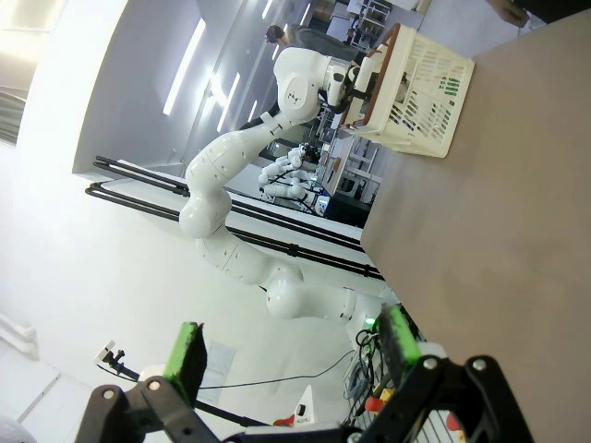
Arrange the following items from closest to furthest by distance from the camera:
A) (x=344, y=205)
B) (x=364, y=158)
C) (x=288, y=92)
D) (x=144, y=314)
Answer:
(x=288, y=92)
(x=144, y=314)
(x=344, y=205)
(x=364, y=158)

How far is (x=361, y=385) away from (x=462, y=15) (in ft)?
11.897

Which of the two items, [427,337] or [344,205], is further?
[344,205]

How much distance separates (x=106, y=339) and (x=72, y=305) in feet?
1.129

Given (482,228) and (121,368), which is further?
(121,368)

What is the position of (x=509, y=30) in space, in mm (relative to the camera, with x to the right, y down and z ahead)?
(1578, -1455, 1778)

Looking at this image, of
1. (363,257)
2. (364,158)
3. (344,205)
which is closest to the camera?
(363,257)

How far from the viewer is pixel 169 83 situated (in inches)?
105.62

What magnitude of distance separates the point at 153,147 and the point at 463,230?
9.742 ft

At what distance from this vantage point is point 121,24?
1617mm

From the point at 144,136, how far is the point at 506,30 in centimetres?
309.8

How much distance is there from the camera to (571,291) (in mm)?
269

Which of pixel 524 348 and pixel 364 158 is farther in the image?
pixel 364 158

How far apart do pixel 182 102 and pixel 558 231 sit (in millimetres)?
3470

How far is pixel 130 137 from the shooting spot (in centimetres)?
240.4

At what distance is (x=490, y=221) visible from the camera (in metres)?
0.463

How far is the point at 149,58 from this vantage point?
216.0 centimetres

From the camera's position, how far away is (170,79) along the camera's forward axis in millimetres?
2662

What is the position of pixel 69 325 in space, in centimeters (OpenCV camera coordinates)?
(-167.0, 72.1, 198.8)

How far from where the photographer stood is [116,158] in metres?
2.297

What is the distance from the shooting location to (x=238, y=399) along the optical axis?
2.196 m

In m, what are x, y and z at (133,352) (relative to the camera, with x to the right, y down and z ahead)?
(-1.145, 0.878, 2.046)

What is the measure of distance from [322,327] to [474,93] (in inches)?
69.39
